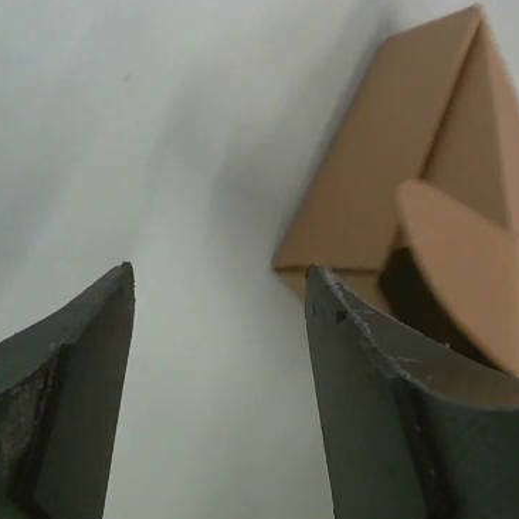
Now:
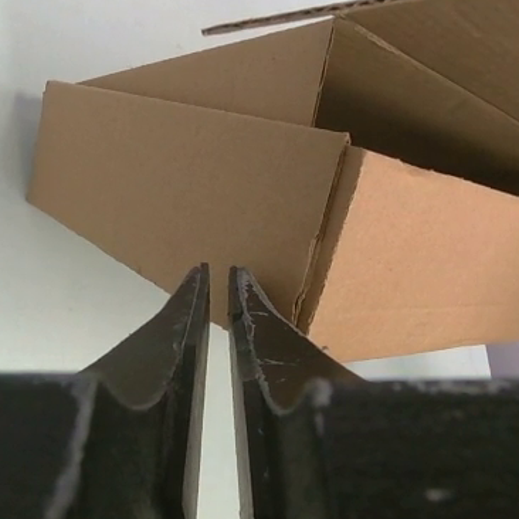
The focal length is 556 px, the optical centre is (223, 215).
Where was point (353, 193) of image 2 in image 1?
out of view
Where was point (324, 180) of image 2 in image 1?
out of view
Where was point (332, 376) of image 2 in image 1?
on the gripper
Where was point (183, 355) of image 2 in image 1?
on the gripper
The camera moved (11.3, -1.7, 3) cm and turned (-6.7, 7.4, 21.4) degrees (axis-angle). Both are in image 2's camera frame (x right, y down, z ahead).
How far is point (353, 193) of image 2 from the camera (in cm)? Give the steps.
Same point in image 1: out of view, so can't triangulate
Depth by eye ~ 13.9 cm
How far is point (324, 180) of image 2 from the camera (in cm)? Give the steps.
Same point in image 1: out of view, so can't triangulate
Depth by eye ~ 14.2 cm
